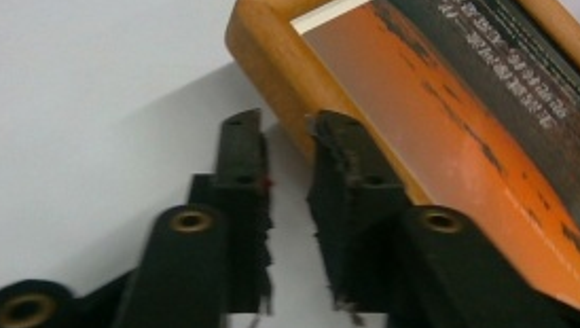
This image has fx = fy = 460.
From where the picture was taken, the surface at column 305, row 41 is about 5.5 in away.
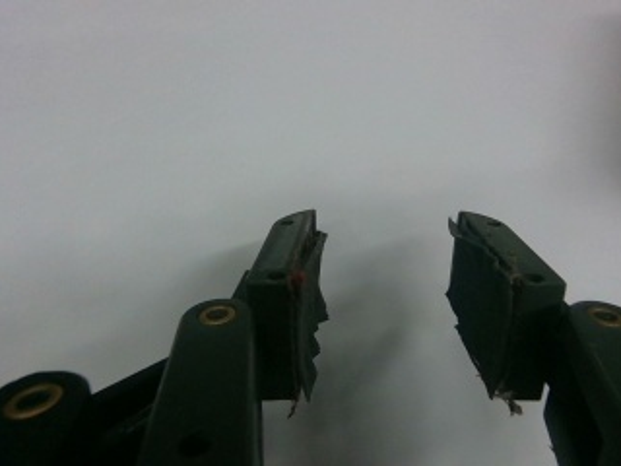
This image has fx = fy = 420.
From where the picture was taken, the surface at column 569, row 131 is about 6.2 in away.
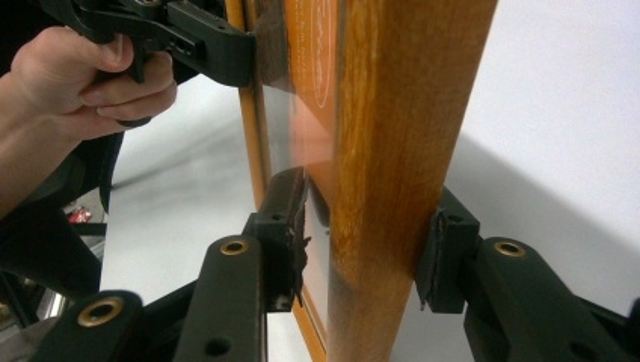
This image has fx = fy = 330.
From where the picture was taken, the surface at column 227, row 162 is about 11.8 in away.
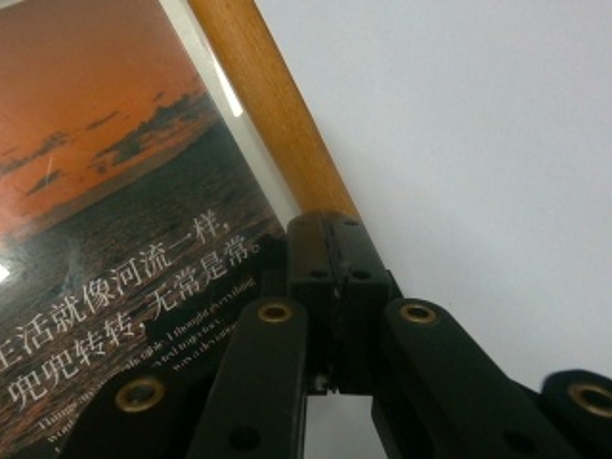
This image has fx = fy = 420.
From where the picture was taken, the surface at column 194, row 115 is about 4.6 in away.
